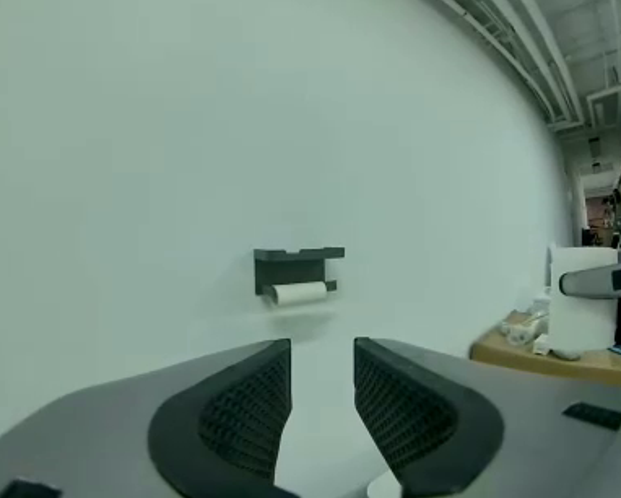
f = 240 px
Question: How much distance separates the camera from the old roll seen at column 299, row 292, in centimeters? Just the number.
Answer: 52.1

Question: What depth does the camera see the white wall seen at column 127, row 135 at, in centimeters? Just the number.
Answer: 40.5

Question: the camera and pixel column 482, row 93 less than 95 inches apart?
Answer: yes

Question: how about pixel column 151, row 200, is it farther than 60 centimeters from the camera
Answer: no

